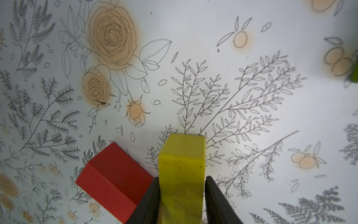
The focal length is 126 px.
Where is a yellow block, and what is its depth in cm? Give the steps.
Location: (183, 155)
Edges: (159, 178), (204, 179)
Size in pixels = √((204 - 159)² + (179 - 178)²) = 45 px
Real size ≈ 2.9 cm
Depth = focal length × real size / size in pixels = 126 × 2.9 / 45 = 8.1 cm
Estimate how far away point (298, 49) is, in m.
0.073
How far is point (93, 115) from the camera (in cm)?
11.4
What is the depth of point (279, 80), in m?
0.080
